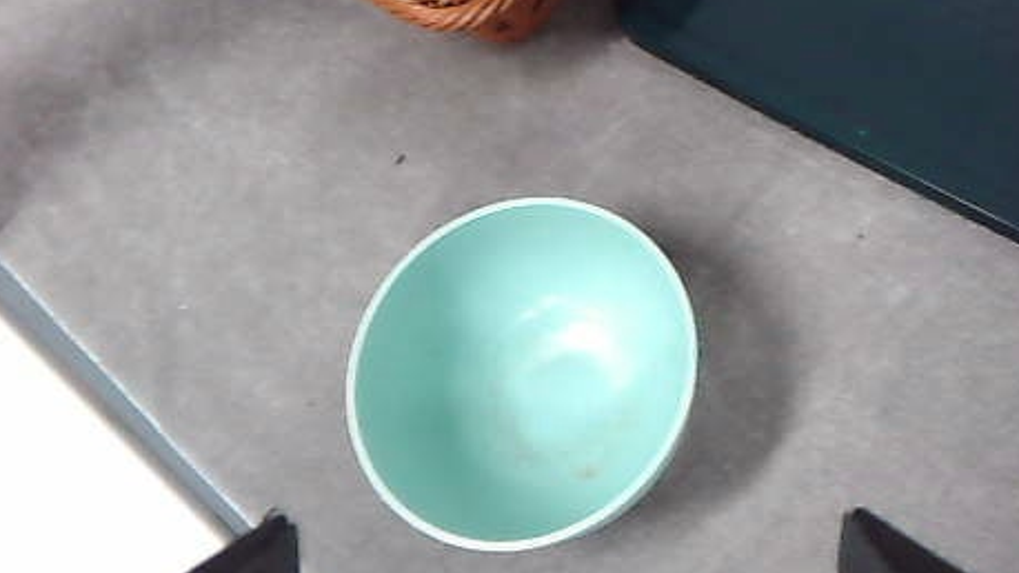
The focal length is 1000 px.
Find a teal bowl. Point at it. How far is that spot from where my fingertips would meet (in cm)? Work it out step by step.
Where the fingertips would meet: at (576, 546), depth ≈ 12.3 cm
Teal bowl: at (522, 363), depth ≈ 38.3 cm
Forward = object depth - fingertip depth = 38.3 - 12.3 = 26.0 cm
Right of the fingertips ≈ -1.8 cm
Down from the fingertips ≈ -0.8 cm
Distance = √(forward² + right² + down²) = √(26.0² + (-1.8)² + (-0.8)²) = 26.1 cm
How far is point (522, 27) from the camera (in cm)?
42.5
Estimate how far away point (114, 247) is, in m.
0.466
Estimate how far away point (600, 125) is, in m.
0.415
